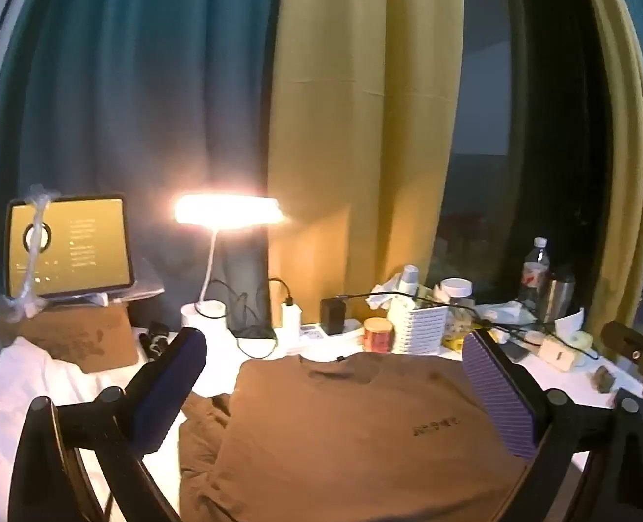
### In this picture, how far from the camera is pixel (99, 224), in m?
Its depth is about 0.392 meters.

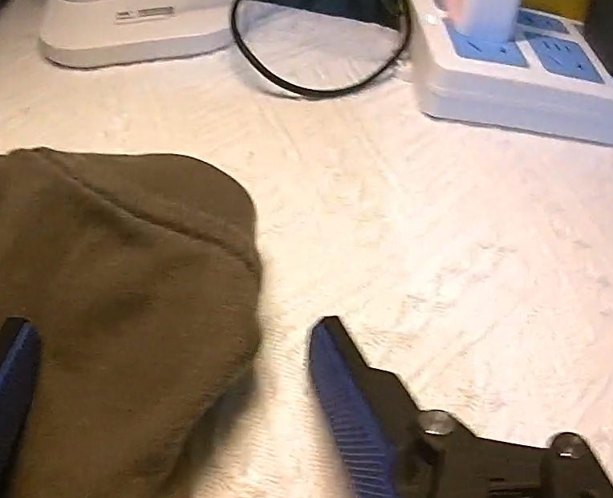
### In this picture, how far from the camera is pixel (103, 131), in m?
Its depth is about 0.168 meters.

